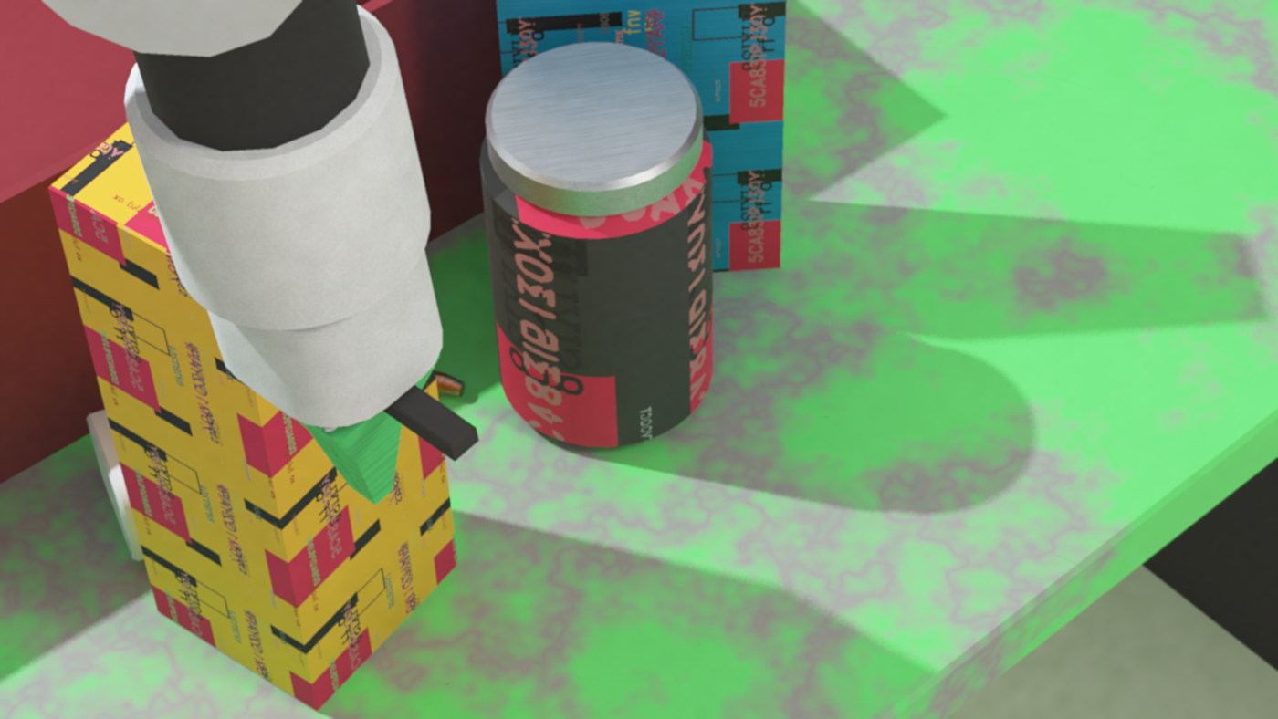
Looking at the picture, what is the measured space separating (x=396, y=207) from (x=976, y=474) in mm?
371

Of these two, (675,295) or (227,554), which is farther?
(675,295)

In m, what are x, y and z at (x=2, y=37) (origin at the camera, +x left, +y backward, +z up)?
(0.256, -1.097, 0.129)

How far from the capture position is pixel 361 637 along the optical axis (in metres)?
0.880

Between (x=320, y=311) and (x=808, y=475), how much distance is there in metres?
0.348

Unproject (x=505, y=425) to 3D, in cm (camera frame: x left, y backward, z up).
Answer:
(4.7, -95.7, -2.3)

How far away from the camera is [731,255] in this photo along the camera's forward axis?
39.27 inches

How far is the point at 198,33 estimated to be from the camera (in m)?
0.547

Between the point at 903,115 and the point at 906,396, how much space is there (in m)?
0.145

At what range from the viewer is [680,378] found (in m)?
0.931

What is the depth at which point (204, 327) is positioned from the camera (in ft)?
2.477

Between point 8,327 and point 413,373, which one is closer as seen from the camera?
point 413,373

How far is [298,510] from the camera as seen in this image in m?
0.810

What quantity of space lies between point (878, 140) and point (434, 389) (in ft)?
0.889

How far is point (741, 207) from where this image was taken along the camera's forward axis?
38.55 inches

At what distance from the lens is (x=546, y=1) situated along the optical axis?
2.957 ft

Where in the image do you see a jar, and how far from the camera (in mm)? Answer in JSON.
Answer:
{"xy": [600, 243], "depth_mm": 867}

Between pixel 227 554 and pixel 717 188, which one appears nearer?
pixel 227 554
